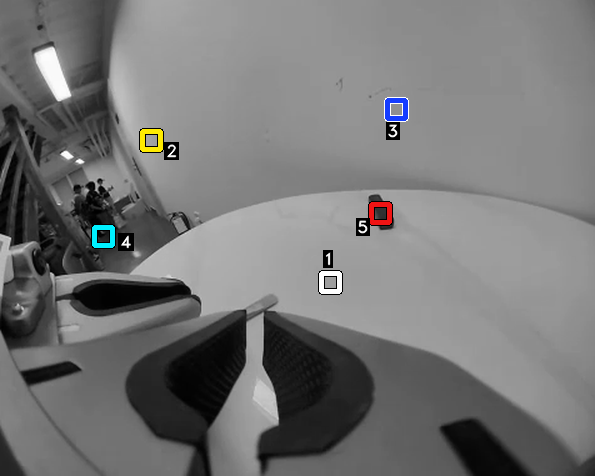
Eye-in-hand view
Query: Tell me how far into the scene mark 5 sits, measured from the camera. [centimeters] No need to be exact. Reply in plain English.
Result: Depth: 28 centimeters.
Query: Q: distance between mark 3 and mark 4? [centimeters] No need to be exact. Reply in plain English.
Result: My estimate is 462 centimeters.
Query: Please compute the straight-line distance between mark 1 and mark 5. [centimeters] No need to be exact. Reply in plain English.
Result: The distance is about 13 centimeters.
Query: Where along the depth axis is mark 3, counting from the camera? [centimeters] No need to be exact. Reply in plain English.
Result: It's about 29 centimeters away.
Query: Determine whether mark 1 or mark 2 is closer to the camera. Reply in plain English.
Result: Mark 1 sits closer.
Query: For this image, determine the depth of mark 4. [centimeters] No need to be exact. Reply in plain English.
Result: Approximately 256 centimeters.
